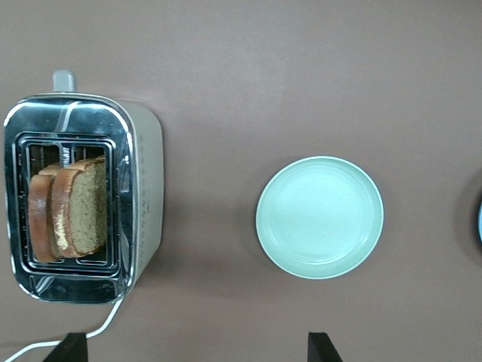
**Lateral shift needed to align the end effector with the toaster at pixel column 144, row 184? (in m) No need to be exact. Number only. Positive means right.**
-0.09

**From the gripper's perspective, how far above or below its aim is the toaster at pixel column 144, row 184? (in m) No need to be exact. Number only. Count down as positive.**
-0.05

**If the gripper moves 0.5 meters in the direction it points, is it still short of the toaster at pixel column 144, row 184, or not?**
no

